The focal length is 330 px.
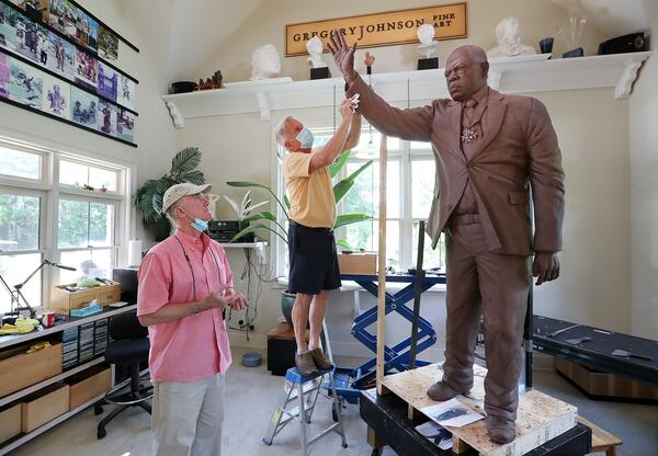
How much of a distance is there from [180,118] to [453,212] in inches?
155

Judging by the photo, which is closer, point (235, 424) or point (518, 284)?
point (518, 284)

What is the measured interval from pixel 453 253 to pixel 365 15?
3495 mm

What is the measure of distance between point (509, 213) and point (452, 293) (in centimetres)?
40

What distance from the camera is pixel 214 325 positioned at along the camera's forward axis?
1454mm

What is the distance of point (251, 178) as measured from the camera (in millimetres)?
3992

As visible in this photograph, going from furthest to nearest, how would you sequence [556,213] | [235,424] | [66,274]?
[66,274] → [235,424] → [556,213]

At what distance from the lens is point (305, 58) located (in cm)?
392

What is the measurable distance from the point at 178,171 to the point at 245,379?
7.74 feet

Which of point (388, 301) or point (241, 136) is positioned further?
point (241, 136)

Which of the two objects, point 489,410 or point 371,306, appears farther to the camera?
point 371,306

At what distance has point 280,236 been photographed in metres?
3.52

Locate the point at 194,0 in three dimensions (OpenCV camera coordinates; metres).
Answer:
(-1.47, -2.49, 3.57)

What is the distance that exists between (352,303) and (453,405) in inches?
91.1

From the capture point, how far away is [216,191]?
411cm

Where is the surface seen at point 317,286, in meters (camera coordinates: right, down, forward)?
(-0.06, 0.32, 1.75)

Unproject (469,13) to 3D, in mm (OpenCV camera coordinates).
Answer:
(1526, -2322, 3533)

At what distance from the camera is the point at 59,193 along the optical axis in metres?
2.81

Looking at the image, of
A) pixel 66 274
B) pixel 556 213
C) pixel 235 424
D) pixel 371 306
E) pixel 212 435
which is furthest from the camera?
pixel 371 306

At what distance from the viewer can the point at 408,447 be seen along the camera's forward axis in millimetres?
1309

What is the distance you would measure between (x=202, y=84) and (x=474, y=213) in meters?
3.87

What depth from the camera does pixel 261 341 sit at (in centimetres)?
392

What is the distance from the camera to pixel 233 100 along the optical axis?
398cm
